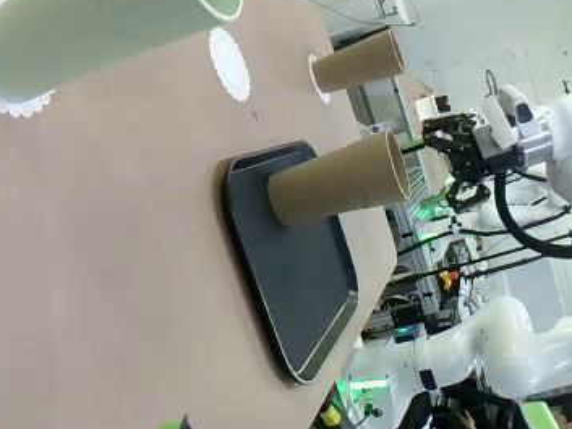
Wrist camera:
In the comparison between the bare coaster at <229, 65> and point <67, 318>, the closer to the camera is point <67, 318>.
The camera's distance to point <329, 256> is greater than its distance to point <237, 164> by twenty-seven centimetres.
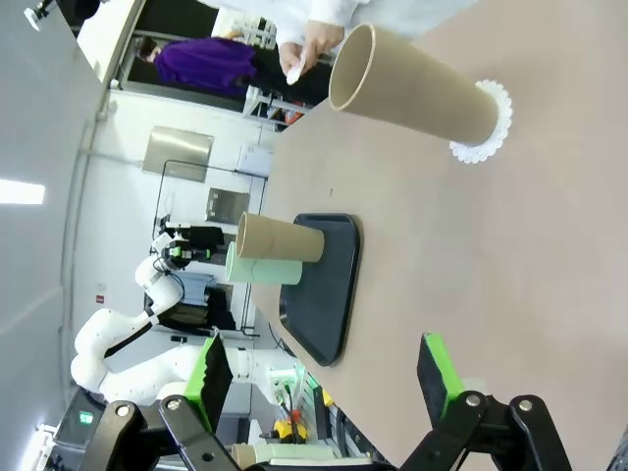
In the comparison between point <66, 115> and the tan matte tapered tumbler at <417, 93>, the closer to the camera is the tan matte tapered tumbler at <417, 93>.
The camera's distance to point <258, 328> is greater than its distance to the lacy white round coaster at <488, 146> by four hundred four centimetres.
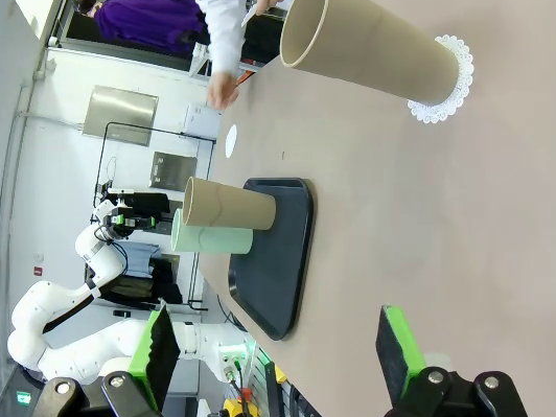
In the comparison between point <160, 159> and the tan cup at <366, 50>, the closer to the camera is the tan cup at <366, 50>.
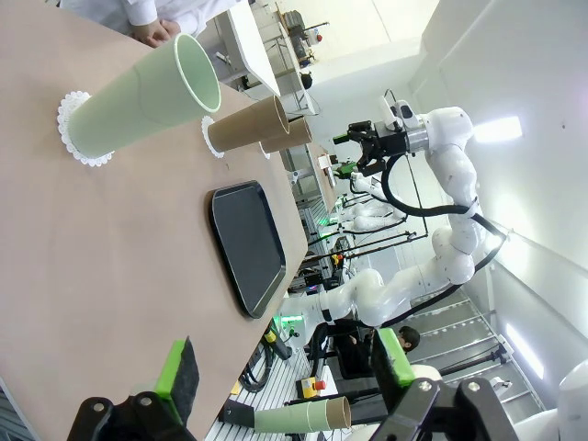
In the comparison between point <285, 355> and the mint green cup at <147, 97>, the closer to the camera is the mint green cup at <147, 97>.
